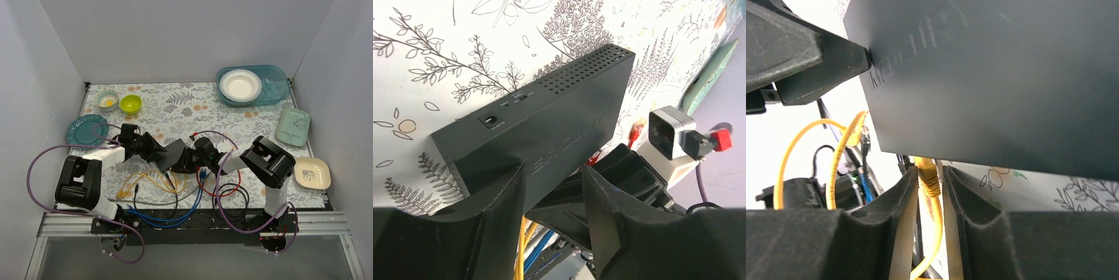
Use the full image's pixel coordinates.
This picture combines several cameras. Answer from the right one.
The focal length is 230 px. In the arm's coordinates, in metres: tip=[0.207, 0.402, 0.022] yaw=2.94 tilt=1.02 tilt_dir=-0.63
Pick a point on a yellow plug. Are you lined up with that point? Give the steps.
Yellow plug: pixel (928, 168)
Where the gripper would land, going straight down: (930, 172)
Offset right in the image ≈ 0.001 m
Offset up in the image ≈ 0.004 m
Image right, in the arm's axes = (cos(yaw), sin(yaw)) = (cos(2.94), sin(2.94)) = (-0.980, 0.200)
Image up, in the arm's axes = (-sin(yaw), cos(yaw)) = (-0.200, -0.980)
Move = offset right × image right + offset up × image up = 0.001 × (-0.980, 0.200) + 0.004 × (-0.200, -0.980) = (-0.002, -0.004) m
Goal = tip + move = (0.207, 0.402) + (-0.002, -0.004) = (0.205, 0.398) m
Distance to move = √((-0.002)² + (-0.004)²) = 0.004 m
Lined up (within 0.02 m)? 0.004 < 0.02, so yes
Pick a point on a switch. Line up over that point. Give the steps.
Switch: pixel (1007, 75)
Where the gripper would land, going straight down: (930, 172)
Offset right in the image ≈ 0.062 m
Offset up in the image ≈ 0.075 m
Image right, in the arm's axes = (cos(yaw), sin(yaw)) = (cos(2.94), sin(2.94)) = (-0.980, 0.200)
Image up, in the arm's axes = (-sin(yaw), cos(yaw)) = (-0.200, -0.980)
Move = offset right × image right + offset up × image up = 0.062 × (-0.980, 0.200) + 0.075 × (-0.200, -0.980) = (-0.076, -0.061) m
Goal = tip + move = (0.207, 0.402) + (-0.076, -0.061) = (0.131, 0.341) m
Distance to move = √((-0.076)² + (-0.061)²) = 0.097 m
Lined up before moving (within 0.02 m)? 0.097 ≥ 0.02, so no
